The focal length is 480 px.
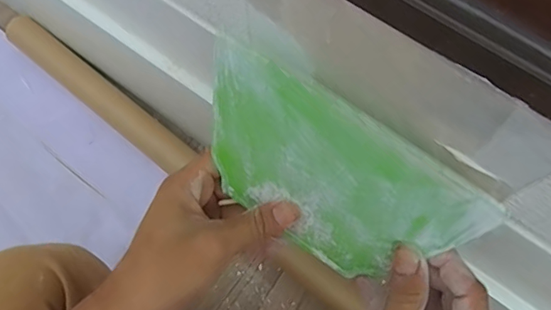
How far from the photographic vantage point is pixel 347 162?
26.6 cm

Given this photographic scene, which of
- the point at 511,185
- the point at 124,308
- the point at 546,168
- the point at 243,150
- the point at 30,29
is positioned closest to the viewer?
the point at 546,168

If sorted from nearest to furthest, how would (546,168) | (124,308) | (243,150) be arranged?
(546,168)
(124,308)
(243,150)

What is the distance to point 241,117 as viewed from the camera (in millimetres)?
287

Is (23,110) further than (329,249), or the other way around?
(23,110)

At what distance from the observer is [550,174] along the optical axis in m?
0.212

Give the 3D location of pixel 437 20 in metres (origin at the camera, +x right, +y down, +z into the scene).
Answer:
(0.058, -0.048, 0.172)

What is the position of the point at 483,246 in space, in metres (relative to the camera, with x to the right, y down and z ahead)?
(0.264, 0.116, 0.612)

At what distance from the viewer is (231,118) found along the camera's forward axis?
292 mm

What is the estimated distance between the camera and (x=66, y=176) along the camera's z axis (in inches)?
23.80

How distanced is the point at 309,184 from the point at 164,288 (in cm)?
10.5

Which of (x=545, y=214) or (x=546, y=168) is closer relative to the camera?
(x=546, y=168)

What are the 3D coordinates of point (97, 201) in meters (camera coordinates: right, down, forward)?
(-0.216, 0.057, 0.585)

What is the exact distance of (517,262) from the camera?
580mm

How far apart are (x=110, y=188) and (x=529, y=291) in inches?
20.09

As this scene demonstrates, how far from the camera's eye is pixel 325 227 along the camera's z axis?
31.1cm

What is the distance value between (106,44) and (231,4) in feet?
3.136

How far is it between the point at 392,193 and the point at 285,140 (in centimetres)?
6.7

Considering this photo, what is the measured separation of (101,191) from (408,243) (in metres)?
0.425

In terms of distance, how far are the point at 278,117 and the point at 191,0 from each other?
0.095 metres

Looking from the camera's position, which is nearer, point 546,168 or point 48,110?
point 546,168

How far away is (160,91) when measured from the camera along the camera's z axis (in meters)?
1.155

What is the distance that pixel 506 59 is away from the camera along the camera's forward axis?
0.167 meters
